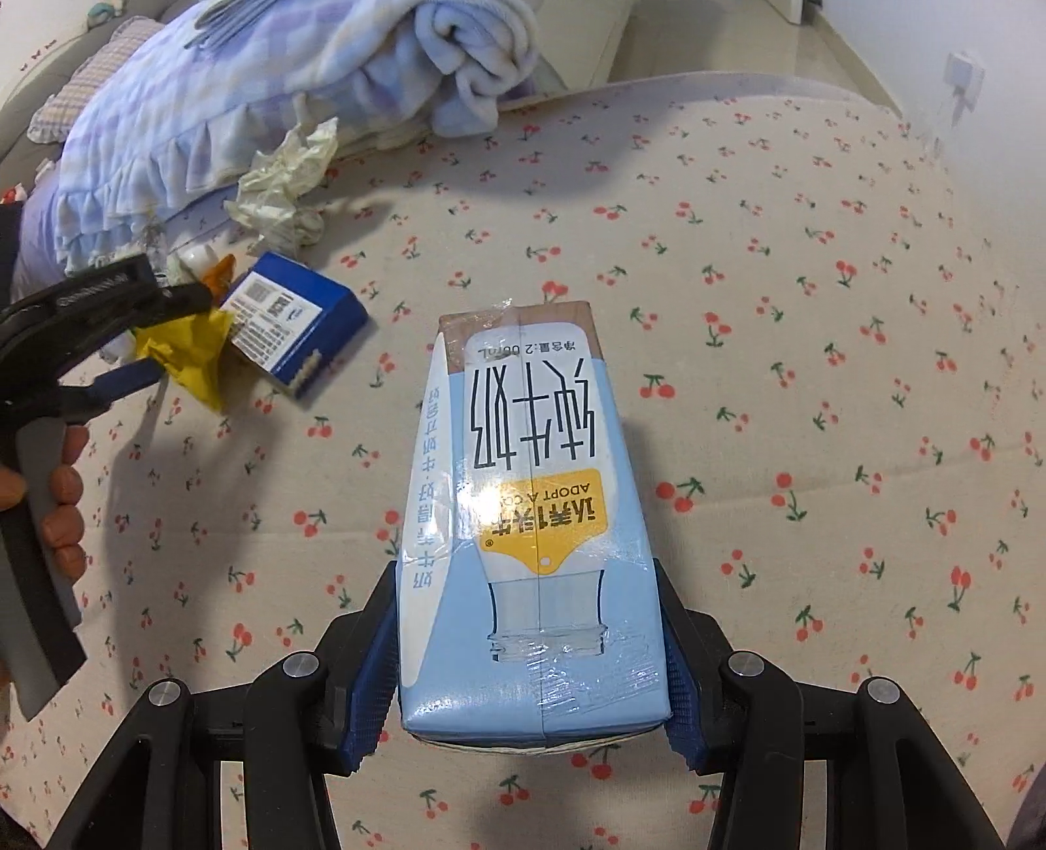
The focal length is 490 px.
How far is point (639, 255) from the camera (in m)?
0.225
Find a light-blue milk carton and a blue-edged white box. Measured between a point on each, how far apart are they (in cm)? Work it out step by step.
Light-blue milk carton: at (531, 639), depth: about 7.3 cm
Blue-edged white box: at (295, 317), depth: about 21.8 cm
Gap across the image: about 14.8 cm
Depth gap = 21.8 - 7.3 = 14.5 cm
Distance = sqrt(gap across the image^2 + depth gap^2) = sqrt(14.8^2 + 14.5^2) = 20.7 cm
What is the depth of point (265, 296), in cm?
23.0
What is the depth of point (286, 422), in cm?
22.2
